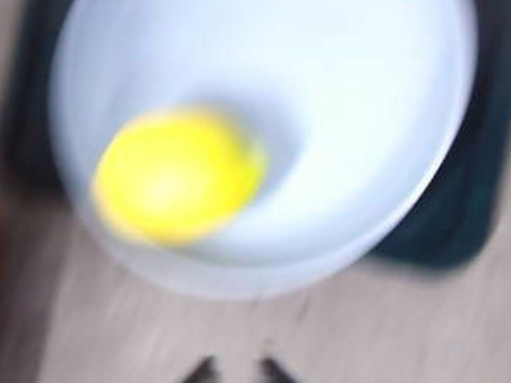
Query: the lemon, width
In cm, please. Tell me briefly.
Result: About 7.4 centimeters across.
